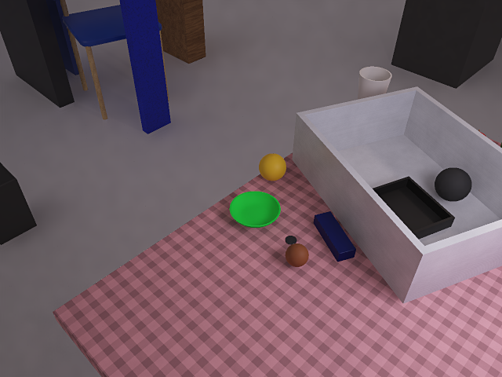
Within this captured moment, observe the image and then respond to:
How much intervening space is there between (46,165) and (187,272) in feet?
5.770

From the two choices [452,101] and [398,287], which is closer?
[398,287]

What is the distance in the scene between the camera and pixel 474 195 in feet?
2.966

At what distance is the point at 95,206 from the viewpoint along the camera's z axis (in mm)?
2027

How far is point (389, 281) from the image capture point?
0.739 meters

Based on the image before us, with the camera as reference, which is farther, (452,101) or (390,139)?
(452,101)

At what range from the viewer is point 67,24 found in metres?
2.411

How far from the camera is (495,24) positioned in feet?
9.267

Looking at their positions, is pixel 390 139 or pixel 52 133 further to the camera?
pixel 52 133

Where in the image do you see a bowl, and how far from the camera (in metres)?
(255, 209), 0.868 metres

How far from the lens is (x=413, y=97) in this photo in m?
1.000

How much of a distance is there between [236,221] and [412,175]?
39.9 centimetres

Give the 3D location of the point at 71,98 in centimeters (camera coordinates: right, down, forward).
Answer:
(-106.1, -53.2, 266.5)

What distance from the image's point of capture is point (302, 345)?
2.167 feet

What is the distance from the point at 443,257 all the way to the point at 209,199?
4.849 feet

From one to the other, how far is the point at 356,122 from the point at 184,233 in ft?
1.460

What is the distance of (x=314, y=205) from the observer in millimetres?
884

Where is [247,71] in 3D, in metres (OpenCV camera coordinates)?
(-0.024, -0.778, 3.006)
